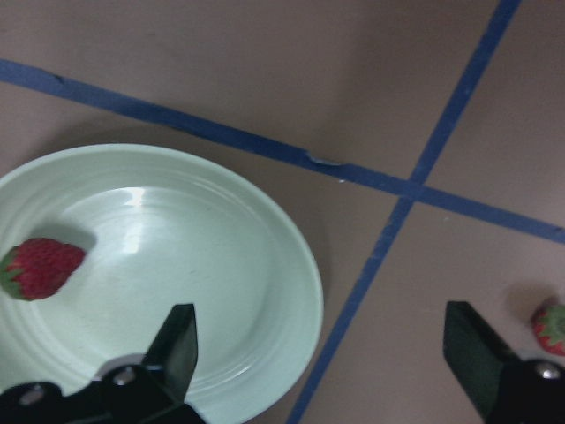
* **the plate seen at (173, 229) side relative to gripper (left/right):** Left
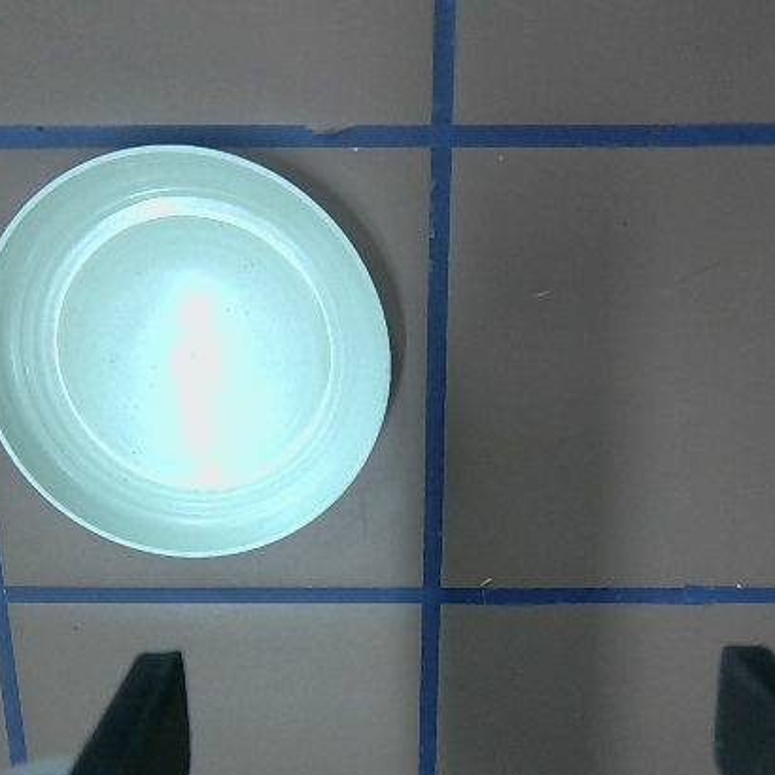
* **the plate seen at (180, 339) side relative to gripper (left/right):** Left
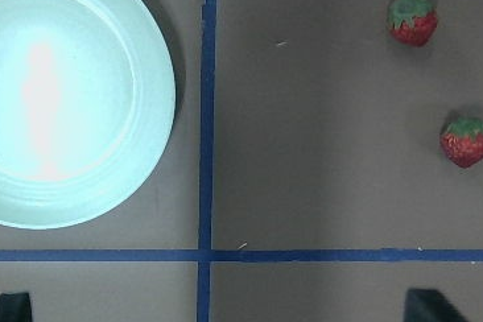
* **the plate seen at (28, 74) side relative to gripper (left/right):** Left
